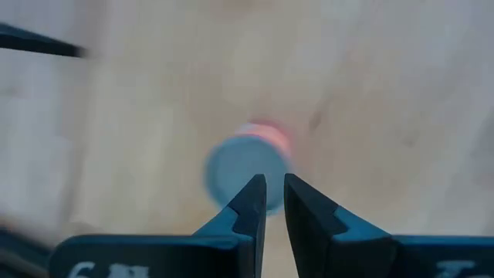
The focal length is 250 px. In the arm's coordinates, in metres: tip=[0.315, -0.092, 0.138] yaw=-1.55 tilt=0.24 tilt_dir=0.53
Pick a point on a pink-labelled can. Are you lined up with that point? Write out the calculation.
Pink-labelled can: at (252, 153)
Going straight down, the gripper lands at: (275, 156)
Error right in the image ≈ -0.016 m
Error up in the image ≈ 0.002 m
Image right, in the arm's axes = (cos(yaw), sin(yaw)) = (cos(-1.55), sin(-1.55)) = (0.021, -1.000)
Image up, in the arm's axes = (-sin(yaw), cos(yaw)) = (1.000, 0.021)
Move = error right × image right + error up × image up = -0.016 × (0.021, -1.000) + 0.002 × (1.000, 0.021) = (0.002, 0.016) m
Goal = tip + move = (0.315, -0.092) + (0.002, 0.016) = (0.317, -0.076) m
Length of the move = √(0.002² + 0.016²) = 0.016 m
Lined up (within 0.02 m)? 0.016 < 0.02, so yes
